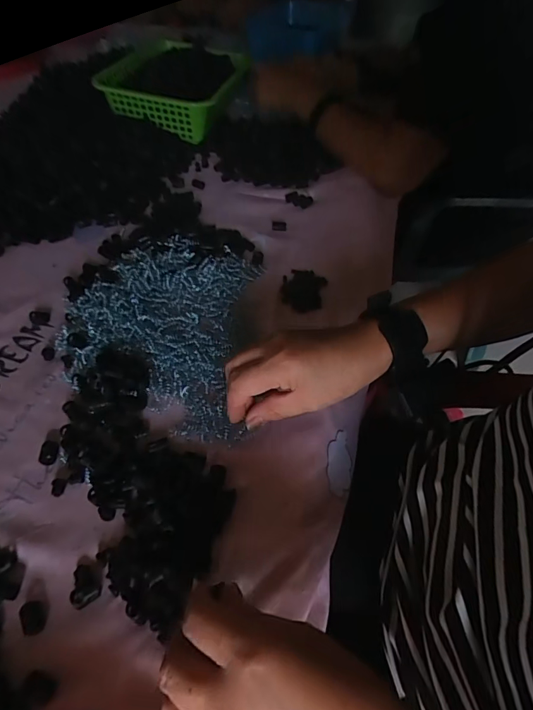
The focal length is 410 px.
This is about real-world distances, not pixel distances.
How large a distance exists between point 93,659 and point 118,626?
2.3cm

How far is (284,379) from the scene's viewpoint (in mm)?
329

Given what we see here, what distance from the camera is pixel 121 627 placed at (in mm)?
295

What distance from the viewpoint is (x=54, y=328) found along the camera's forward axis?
1.547 feet

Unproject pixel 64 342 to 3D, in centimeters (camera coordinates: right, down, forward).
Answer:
(-21.7, -1.3, 44.4)

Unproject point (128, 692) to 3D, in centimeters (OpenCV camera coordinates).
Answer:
(-9.0, 22.1, 27.1)

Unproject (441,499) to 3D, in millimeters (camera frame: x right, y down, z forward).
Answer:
(139, 115, 329)

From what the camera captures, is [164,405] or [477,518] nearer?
[477,518]

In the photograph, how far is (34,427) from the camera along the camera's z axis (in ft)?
1.28

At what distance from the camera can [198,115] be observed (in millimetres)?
668

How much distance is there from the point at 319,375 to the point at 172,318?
0.21 metres

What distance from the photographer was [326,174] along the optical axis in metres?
0.65

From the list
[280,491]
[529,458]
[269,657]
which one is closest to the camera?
[269,657]

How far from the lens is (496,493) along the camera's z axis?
0.963 ft

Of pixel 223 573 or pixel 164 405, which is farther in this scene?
pixel 164 405

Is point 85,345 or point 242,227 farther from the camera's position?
point 242,227

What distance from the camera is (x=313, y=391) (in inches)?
13.22

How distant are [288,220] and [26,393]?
39.9 cm

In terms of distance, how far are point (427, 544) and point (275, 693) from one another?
171 mm

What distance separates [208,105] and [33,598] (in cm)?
67.5

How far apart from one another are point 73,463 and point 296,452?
200 mm

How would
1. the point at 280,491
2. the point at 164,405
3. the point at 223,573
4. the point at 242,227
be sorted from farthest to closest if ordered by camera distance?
the point at 242,227 → the point at 164,405 → the point at 280,491 → the point at 223,573

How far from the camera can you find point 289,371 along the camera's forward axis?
0.33 meters
